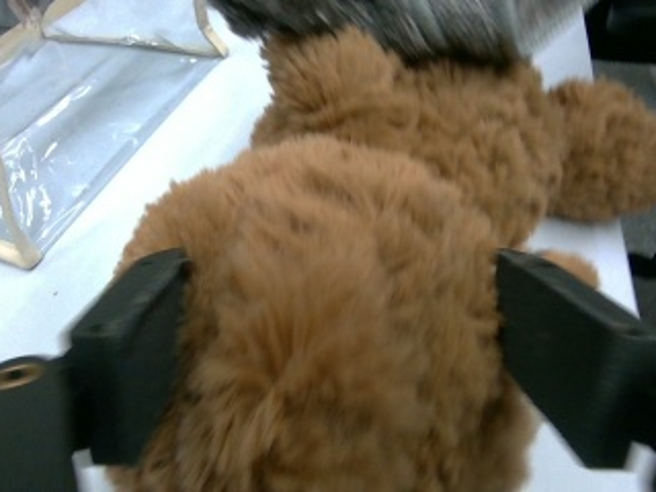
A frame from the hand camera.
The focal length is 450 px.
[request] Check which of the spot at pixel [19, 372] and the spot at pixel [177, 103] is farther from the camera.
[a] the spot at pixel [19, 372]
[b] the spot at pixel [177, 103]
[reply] [b] the spot at pixel [177, 103]
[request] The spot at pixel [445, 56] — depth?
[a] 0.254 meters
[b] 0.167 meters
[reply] [b] 0.167 meters
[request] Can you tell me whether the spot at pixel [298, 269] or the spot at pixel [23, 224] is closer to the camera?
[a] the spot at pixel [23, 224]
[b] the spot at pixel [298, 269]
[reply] [b] the spot at pixel [298, 269]
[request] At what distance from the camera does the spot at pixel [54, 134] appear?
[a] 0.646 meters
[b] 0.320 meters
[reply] [b] 0.320 meters
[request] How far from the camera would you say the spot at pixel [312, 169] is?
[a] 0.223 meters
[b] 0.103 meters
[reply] [b] 0.103 meters
